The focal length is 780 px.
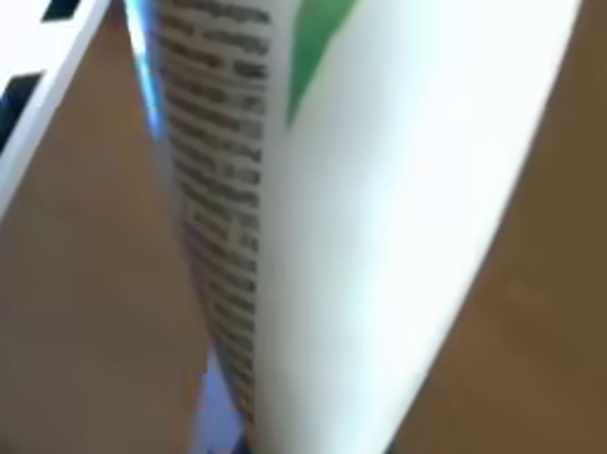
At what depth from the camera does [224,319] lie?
0.073m

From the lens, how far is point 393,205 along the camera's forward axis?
6.5 centimetres

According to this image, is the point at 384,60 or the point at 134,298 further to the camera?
the point at 134,298

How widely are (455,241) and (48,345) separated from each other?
21.0cm

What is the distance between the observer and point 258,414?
0.244ft

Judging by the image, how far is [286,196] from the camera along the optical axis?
0.210 ft

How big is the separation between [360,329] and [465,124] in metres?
0.020

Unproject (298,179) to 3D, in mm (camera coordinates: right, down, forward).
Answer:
(0, -4, 63)

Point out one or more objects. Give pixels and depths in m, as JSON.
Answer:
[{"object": "white tube", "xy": [379, 48], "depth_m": 0.058}]

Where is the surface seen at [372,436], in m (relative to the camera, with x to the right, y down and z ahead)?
(0.007, 0.020, 0.076)

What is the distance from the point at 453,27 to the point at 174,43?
0.023 metres

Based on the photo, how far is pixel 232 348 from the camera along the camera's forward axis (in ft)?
0.241

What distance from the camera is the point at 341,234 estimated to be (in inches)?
2.56

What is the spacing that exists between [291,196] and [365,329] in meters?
0.014

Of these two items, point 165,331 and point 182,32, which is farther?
point 165,331

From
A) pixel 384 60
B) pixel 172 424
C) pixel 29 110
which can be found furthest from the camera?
pixel 172 424

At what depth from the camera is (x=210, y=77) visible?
0.207ft

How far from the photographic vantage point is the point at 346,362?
7.0 cm
